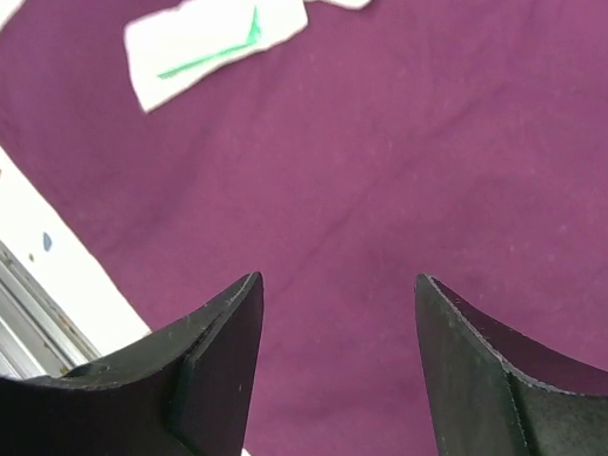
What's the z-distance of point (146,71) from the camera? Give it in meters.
Close to 0.317 meters.

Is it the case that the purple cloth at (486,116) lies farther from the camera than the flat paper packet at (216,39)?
No.

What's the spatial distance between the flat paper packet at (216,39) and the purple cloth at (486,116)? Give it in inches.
roughly 6.8 inches

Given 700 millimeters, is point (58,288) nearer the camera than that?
Yes.

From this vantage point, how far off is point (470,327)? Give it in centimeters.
I'd say 9.5 centimeters.

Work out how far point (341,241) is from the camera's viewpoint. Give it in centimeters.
That's 25.8 centimeters.

